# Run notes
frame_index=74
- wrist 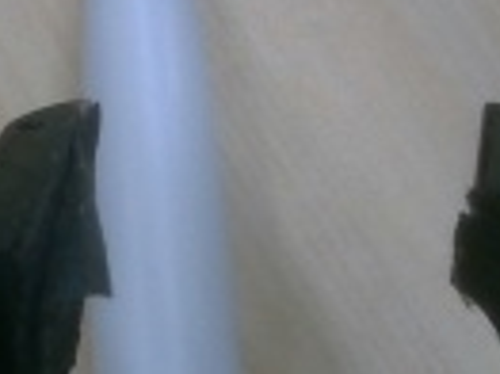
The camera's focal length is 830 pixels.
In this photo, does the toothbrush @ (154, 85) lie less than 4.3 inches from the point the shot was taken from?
No

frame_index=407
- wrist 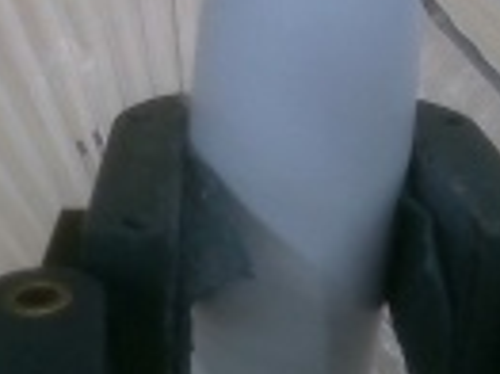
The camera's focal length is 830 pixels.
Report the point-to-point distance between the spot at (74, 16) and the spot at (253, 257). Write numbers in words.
Five inches

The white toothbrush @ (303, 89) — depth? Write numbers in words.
Three inches

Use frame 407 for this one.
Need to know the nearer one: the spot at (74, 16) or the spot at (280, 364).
The spot at (280, 364)

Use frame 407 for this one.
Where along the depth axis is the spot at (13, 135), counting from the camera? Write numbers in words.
Eight inches

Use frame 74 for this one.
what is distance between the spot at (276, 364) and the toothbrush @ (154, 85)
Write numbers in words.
Two inches

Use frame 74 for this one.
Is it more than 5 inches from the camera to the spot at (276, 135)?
Yes

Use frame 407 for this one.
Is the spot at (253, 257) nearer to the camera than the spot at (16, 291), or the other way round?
The spot at (16, 291)

